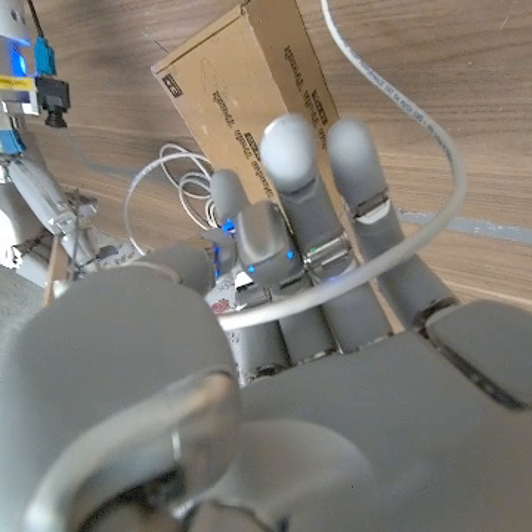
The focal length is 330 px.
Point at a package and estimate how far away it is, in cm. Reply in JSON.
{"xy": [241, 76], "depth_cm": 29.5}
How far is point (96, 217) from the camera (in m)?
0.931
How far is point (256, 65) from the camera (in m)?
0.282
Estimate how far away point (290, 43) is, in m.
0.294
